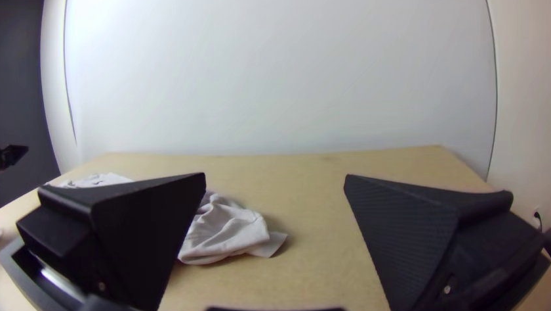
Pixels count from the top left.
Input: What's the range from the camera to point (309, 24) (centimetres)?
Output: 49.9
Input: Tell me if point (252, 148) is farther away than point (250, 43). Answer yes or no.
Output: yes
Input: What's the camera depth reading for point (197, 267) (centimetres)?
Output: 29.2
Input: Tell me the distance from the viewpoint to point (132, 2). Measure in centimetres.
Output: 53.4
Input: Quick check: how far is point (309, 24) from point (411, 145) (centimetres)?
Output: 46.6
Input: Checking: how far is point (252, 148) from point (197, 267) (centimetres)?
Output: 41.8
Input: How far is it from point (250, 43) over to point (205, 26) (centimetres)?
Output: 14.8
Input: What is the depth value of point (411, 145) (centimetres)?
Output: 60.6
